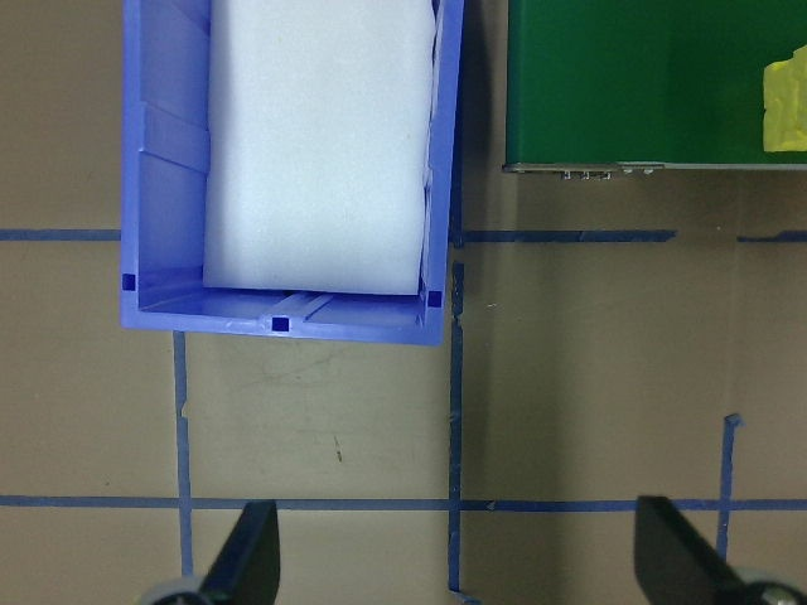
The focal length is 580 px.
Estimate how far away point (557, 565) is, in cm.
52.8
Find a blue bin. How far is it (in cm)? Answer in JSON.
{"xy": [167, 32], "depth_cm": 39.0}
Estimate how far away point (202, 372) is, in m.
0.515
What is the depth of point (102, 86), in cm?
48.8
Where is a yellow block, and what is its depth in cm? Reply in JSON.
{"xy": [786, 76], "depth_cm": 39.3}
